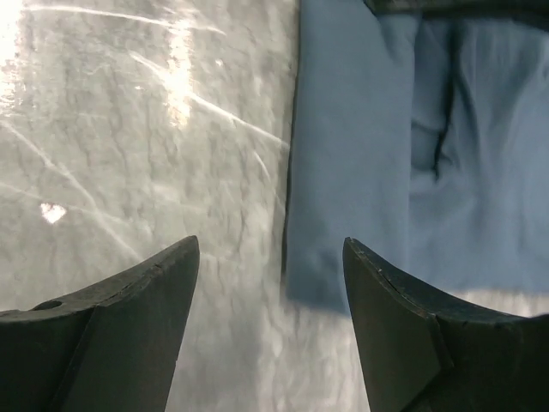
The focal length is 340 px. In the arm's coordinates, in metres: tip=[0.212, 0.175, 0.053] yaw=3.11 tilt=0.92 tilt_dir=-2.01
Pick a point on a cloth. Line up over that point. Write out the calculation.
Cloth: at (420, 145)
Where the gripper would land: (236, 233)
Error right in the picture: about 0.137 m
Error up in the picture: about 0.055 m
Picture right, in the arm's axes = (cos(yaw), sin(yaw)) = (cos(3.11), sin(3.11)) = (-1.000, 0.032)
Picture up, in the arm's axes = (-sin(yaw), cos(yaw)) = (-0.032, -1.000)
Move = error right * picture right + error up * picture up = 0.137 * (-1.000, 0.032) + 0.055 * (-0.032, -1.000) = (-0.139, -0.051) m
Goal = tip + move = (0.212, 0.175) + (-0.139, -0.051) = (0.073, 0.124) m
Distance to move = sqrt((-0.139)^2 + (-0.051)^2) = 0.148 m
Lined up to begin with (within 0.02 m)? 0.148 >= 0.02, so no
